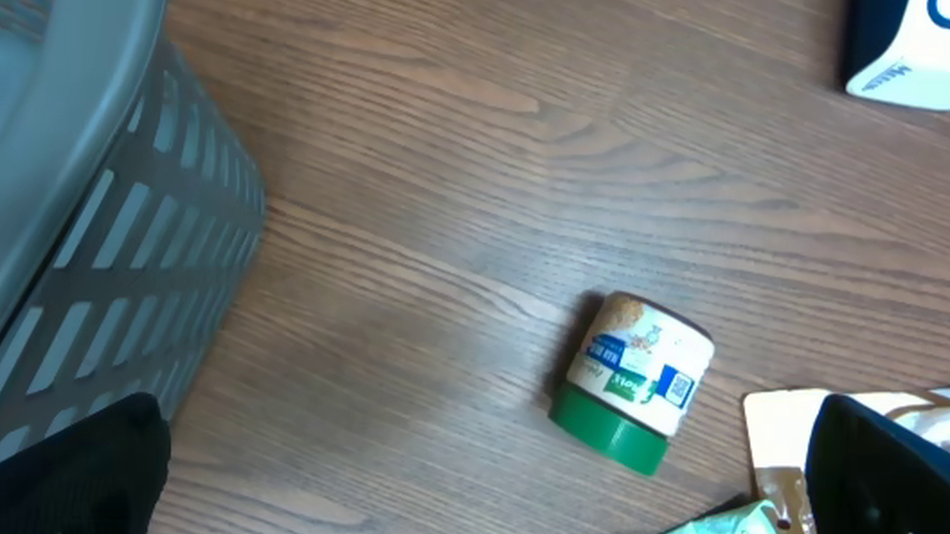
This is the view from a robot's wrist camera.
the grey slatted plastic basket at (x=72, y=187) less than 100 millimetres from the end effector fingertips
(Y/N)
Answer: Y.
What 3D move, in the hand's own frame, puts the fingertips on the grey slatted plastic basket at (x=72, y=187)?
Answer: Left by 66 millimetres, up by 34 millimetres, forward by 22 millimetres.
